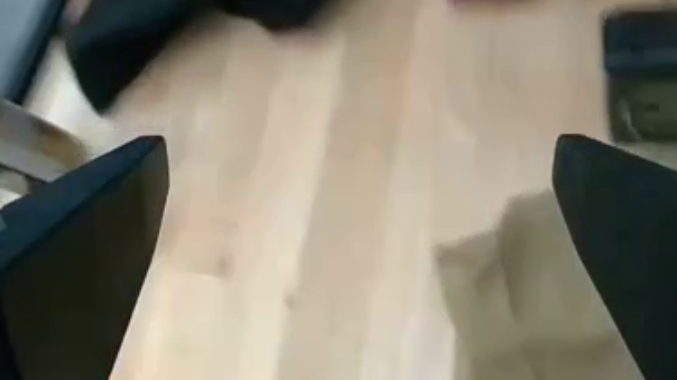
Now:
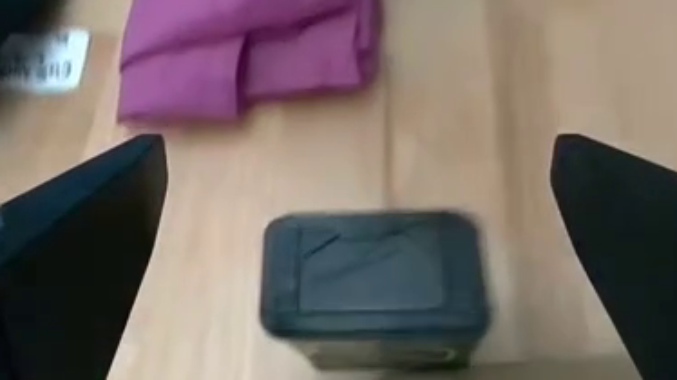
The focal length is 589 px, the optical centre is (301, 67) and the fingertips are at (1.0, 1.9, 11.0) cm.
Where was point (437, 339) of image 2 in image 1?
out of view
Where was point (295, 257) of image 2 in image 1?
[627, 35]
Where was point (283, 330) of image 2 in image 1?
[621, 68]
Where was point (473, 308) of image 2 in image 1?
out of view
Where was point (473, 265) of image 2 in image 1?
out of view
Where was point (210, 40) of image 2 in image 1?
out of view
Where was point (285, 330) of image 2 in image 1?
[623, 68]
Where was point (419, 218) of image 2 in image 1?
out of view
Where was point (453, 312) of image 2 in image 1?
out of view
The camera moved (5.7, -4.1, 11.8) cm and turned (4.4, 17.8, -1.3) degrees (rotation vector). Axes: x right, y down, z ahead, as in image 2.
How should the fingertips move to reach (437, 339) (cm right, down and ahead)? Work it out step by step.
Same point in image 1: out of view, so can't triangulate
Estimated depth ≈ 14.0 cm
Right of the camera = (x − centre x) × depth / focal length = (437 − 301) × 14.0 / 589 = 3.2 cm
Down from the camera = (y − centre y) × depth / focal length = (339 − 67) × 14.0 / 589 = 6.5 cm
Offset = (right, down, depth) − fingertips = (3.2, 6.5, 14.0) − (1.0, 1.9, 11.0) = (2.2, 4.6, 3.0) cm
Between the fingers? no
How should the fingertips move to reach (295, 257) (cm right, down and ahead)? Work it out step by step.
Same point in image 1: (627, 35)
Lens distortion: small
With the camera's turn undone = (627, 35) rotated by (-4.4, -17.8, 1.3) degrees = (417, 86)
Shift in y = 86 − 257 = -171 px
Pixels from centre = 86 − 67 = 19 px
Depth = (focal length × move down − pixels from centre × move ahead) / shift = (589 × (-4.1) − 19 × 11.8) / (-171) = (-2414.9 − 224.2) / (-171) = -2639.1 / (-171) = 15.4 cm
Right of the camera = (x − centre x) × depth / focal length = (295 − 301) × 15.4 / 589 = -0.2 cm
Down from the camera = (y − centre y) × depth / focal length = (257 − 67) × 15.4 / 589 = 5.0 cm
Offset = (right, down, depth) − fingertips = (-0.2, 5.0, 15.4) − (1.0, 1.9, 11.0) = (-1.2, 3.1, 4.4) cm
Between the fingers? no
